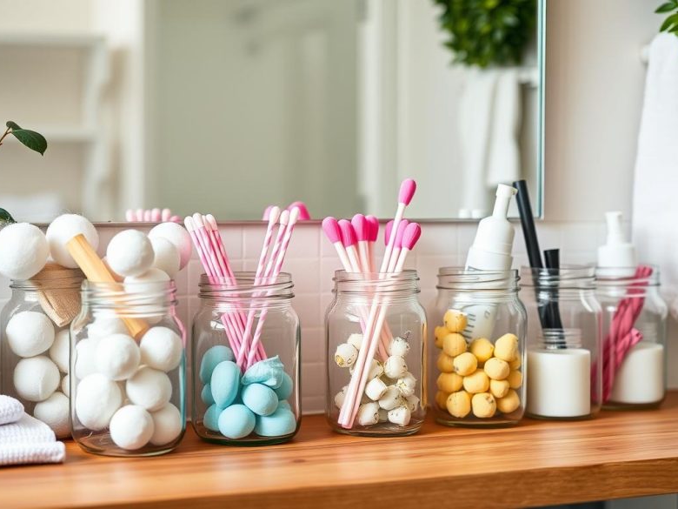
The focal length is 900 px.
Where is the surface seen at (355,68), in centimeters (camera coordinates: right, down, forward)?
(2, -26, 125)

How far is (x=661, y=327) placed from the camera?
126 cm

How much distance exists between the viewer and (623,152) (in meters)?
1.35

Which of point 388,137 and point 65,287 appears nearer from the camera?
point 65,287

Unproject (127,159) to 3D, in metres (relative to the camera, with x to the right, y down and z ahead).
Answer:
(-0.27, -0.12, 1.15)

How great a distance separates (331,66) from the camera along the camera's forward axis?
4.05 ft

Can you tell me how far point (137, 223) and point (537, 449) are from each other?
55 cm

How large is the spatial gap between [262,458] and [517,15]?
2.46 ft

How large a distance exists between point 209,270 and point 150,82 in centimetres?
29

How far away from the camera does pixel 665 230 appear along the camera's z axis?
4.25ft

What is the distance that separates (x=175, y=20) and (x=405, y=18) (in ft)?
1.06

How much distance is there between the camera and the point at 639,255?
134 cm

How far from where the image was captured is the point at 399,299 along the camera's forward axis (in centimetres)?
106

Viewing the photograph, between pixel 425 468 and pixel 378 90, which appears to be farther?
pixel 378 90

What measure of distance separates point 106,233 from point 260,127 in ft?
0.81

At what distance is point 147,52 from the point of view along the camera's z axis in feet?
3.80

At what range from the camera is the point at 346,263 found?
1075 mm

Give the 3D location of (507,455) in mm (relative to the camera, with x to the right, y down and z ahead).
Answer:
(176, 210, 945)

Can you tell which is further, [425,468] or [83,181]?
[83,181]

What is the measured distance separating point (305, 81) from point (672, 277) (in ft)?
1.95

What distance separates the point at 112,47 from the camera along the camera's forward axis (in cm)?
114
